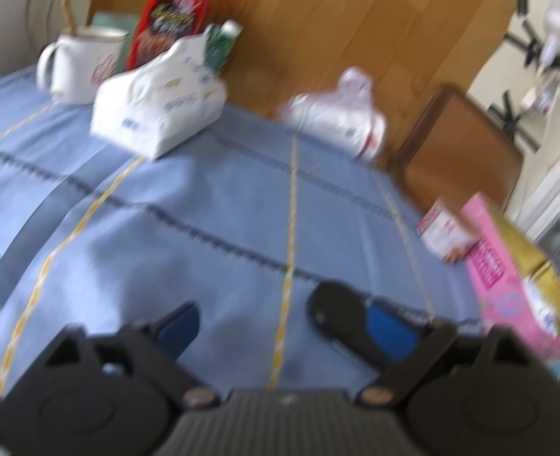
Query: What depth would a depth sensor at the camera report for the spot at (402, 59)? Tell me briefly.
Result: Roughly 46.4 cm from the viewpoint.
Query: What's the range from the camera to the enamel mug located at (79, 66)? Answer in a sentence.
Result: It's about 23.6 cm away.
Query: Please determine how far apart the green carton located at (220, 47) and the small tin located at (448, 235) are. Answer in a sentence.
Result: That's roughly 40.2 cm.
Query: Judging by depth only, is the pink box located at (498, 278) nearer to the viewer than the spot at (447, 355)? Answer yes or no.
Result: No.
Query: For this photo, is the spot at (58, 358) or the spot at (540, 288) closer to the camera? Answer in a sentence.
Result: The spot at (58, 358) is closer to the camera.
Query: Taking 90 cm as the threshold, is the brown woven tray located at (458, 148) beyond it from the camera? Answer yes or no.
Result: No.
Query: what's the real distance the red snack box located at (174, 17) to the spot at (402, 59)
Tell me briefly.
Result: 40.1 cm or so.
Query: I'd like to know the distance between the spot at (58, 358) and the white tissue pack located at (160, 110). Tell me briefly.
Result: Just about 22.0 cm.
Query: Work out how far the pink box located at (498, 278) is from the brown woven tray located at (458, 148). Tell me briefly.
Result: About 33.0 cm.
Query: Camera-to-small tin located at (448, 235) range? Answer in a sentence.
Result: The depth is 34.7 cm.
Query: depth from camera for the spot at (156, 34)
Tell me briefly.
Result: Somewhere near 32.8 cm.
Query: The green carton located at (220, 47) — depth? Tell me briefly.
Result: Depth: 36.3 cm.
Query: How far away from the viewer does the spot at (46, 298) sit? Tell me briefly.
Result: Depth: 12.6 cm.
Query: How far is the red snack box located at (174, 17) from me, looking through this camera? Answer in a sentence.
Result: The depth is 31.7 cm.
